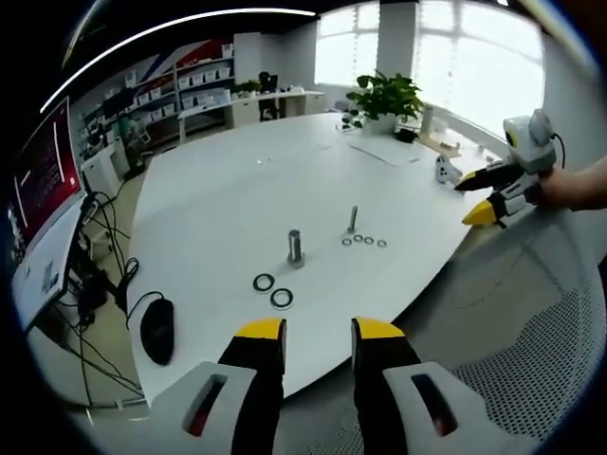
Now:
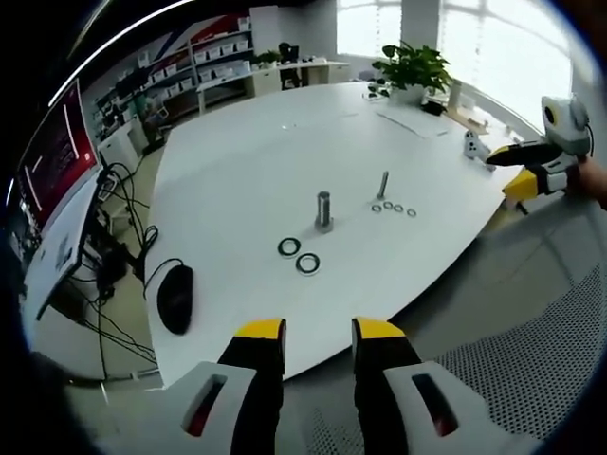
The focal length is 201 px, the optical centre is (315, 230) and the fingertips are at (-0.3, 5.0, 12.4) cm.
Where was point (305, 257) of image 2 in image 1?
[279, 292]
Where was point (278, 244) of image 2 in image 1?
[253, 280]
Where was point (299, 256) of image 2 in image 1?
[273, 291]
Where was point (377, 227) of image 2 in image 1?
[348, 260]
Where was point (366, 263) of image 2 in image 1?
[338, 295]
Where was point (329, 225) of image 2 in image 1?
[301, 260]
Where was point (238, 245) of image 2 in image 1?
[215, 280]
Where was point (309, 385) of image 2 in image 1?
[295, 409]
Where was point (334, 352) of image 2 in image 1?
[318, 376]
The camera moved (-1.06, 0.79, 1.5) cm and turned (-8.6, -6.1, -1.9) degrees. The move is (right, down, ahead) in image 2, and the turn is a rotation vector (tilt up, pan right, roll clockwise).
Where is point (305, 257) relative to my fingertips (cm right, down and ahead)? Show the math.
Same point in image 1: (279, 292)
Lens distortion: small
With the camera's turn undone = (279, 292) rotated by (8.6, 6.1, 1.9) degrees = (300, 259)
Disparity in x = 300 − 305 = -5 px, too small to triangulate
Estimated depth ≈ 29.2 cm
Right of the camera = (x − centre x) × depth ÷ focal length = (305 − 315) × 29.2 ÷ 201 = -1.5 cm
Down from the camera = (y − centre y) × depth ÷ focal length = (257 − 230) × 29.2 ÷ 201 = 3.9 cm
From the fingertips = (right, down, depth) − fingertips = (-1.5, 3.9, 29.2) − (-0.3, 5.0, 12.4) = (-1.2, -1.1, 16.8) cm
Between the fingers? no
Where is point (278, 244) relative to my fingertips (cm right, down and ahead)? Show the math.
Same point in image 1: (253, 280)
Lens distortion: small
With the camera's turn undone = (253, 280) rotated by (8.6, 6.1, 1.9) degrees = (276, 246)
Disparity in x = 276 − 278 = -2 px, too small to triangulate
Estimated depth ≈ 31.0 cm
Right of the camera = (x − centre x) × depth ÷ focal length = (278 − 315) × 31.0 ÷ 201 = -5.7 cm
Down from the camera = (y − centre y) × depth ÷ focal length = (244 − 230) × 31.0 ÷ 201 = 2.2 cm
From the fingertips = (right, down, depth) − fingertips = (-5.7, 2.2, 31.0) − (-0.3, 5.0, 12.4) = (-5.4, -2.8, 18.6) cm
Between the fingers? no
